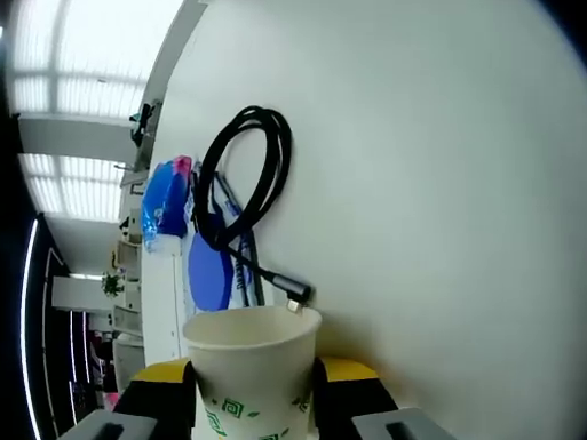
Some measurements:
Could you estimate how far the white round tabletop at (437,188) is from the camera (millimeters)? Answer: 92 millimeters
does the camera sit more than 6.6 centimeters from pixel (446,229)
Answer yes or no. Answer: Yes
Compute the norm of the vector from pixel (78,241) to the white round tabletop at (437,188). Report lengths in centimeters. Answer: 610 centimeters
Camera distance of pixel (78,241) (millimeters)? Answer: 3790 millimeters
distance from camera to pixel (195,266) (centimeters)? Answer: 24 centimeters
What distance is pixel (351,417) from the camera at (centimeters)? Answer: 5 centimeters
